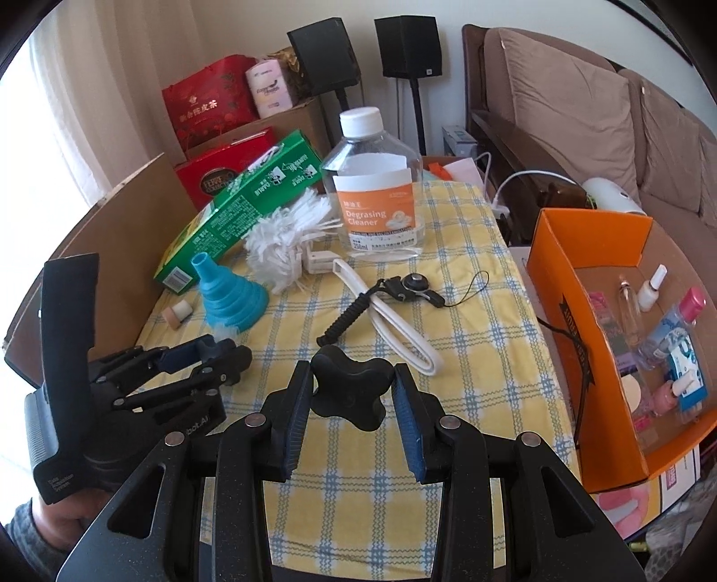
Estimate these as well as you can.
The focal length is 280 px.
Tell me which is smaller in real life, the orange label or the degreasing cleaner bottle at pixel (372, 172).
The orange label.
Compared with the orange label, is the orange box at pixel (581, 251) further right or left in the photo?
Right.
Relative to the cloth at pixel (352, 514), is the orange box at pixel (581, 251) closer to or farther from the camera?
Farther.
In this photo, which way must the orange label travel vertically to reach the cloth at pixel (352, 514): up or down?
Down.
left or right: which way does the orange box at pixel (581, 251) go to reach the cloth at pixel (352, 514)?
Left.
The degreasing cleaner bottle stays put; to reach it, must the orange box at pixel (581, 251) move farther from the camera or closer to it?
Closer.
